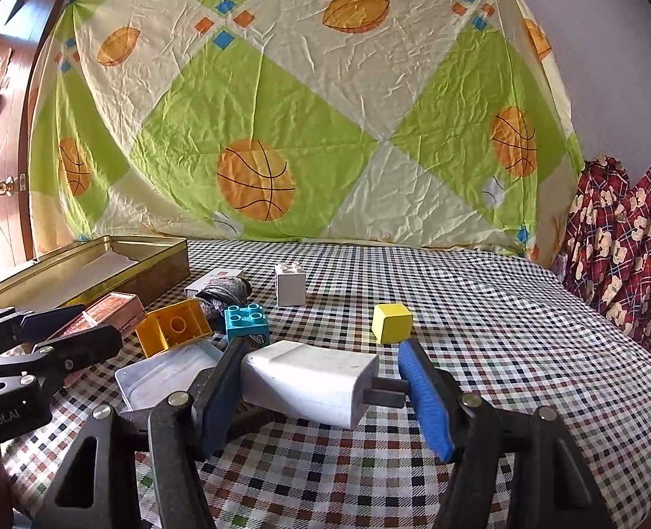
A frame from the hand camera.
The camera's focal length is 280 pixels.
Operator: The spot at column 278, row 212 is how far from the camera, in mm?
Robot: ~520 mm
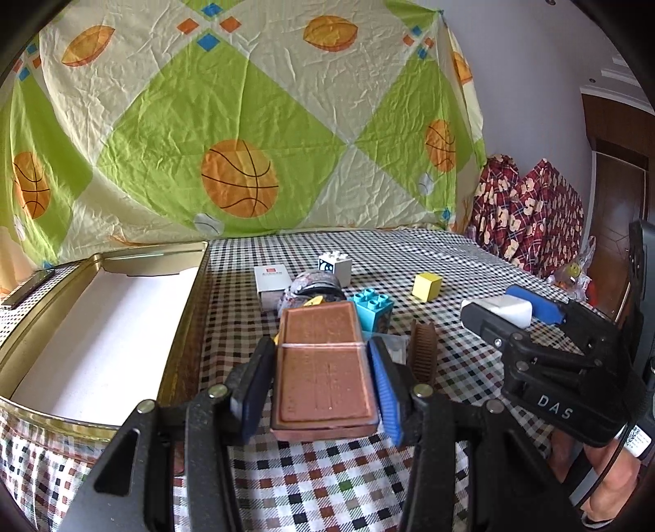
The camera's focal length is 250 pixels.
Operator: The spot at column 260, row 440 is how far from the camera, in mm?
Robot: ~124 mm
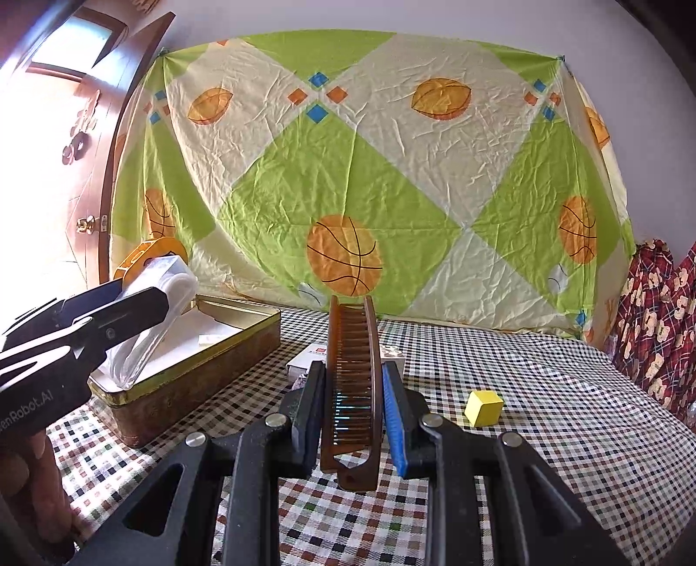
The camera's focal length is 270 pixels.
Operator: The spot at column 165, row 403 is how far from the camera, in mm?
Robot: ~171 mm
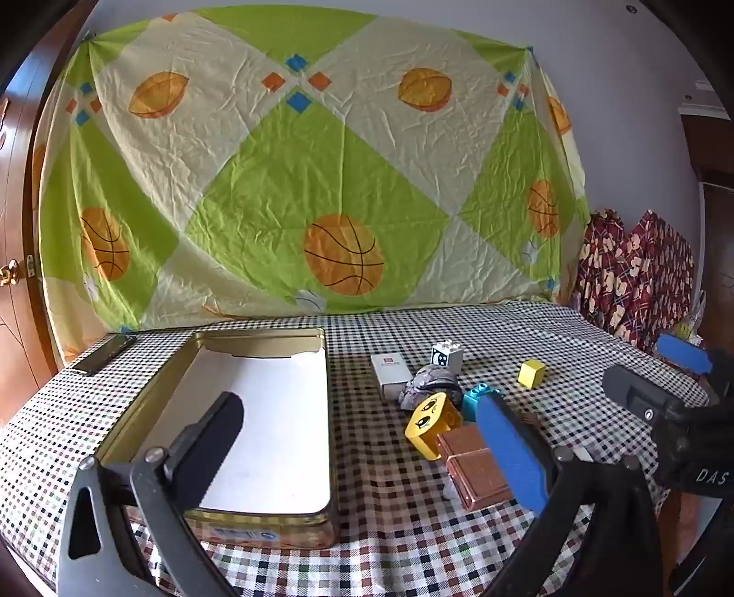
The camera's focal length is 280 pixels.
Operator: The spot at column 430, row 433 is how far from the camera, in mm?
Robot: ~206 mm
